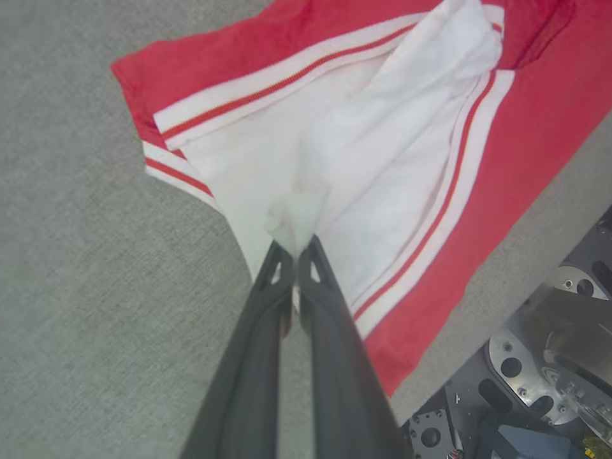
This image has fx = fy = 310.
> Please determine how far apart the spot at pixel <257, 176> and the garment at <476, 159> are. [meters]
0.12 meters
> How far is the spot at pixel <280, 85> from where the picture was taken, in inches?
6 inches
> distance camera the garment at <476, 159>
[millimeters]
167 millimeters
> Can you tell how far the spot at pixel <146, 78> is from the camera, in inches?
6 inches
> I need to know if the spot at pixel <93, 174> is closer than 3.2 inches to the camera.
No
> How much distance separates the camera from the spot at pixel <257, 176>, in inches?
6 inches
